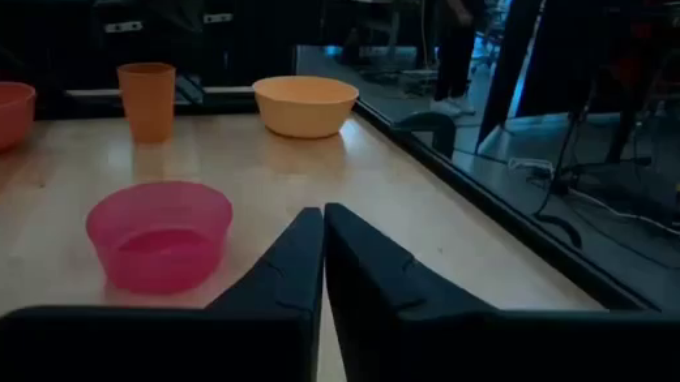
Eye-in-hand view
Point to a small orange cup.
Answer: (146,102)
